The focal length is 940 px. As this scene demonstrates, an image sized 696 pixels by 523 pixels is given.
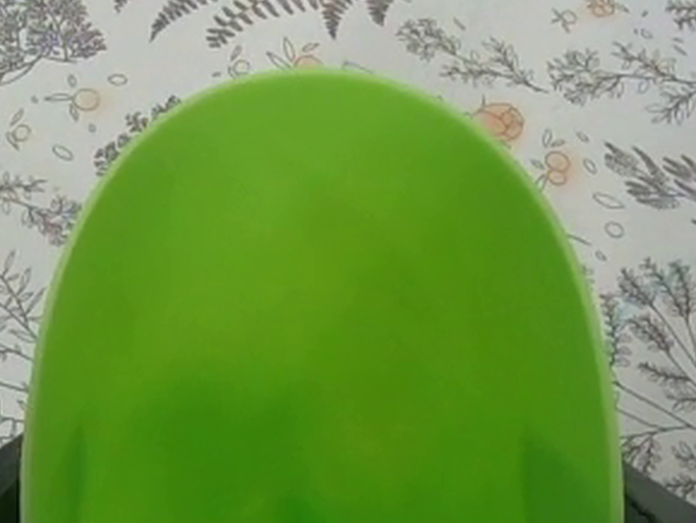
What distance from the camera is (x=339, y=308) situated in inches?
5.63

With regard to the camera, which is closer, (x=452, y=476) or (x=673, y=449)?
(x=452, y=476)

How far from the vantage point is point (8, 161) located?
0.33 meters

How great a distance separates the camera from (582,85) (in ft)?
1.20

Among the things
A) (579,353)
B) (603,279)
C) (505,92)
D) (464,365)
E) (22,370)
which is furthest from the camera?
(505,92)

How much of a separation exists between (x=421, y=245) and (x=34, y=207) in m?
0.22

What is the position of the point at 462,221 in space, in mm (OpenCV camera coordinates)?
(15, -5, 128)

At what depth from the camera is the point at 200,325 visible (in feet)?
0.45

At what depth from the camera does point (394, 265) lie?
0.14 metres

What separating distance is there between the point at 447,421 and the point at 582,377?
0.098 ft

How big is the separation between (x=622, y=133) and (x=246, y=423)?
252 mm

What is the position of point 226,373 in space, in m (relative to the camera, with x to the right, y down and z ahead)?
(-0.019, 0.017, 0.144)

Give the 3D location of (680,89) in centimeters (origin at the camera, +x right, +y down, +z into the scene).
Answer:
(12.7, -6.5, 36.9)

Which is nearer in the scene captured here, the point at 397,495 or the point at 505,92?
the point at 397,495

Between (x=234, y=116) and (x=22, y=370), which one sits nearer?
(x=234, y=116)

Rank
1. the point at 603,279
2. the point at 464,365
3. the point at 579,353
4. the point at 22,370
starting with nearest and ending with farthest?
1. the point at 579,353
2. the point at 464,365
3. the point at 22,370
4. the point at 603,279

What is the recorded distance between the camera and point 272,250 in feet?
0.45

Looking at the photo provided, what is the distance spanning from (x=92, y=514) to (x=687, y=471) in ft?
0.80

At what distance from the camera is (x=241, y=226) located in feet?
0.44

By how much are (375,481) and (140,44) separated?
0.810ft

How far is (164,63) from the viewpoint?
34.9 cm

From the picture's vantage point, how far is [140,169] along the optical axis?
120mm

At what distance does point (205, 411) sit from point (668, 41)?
0.30 meters
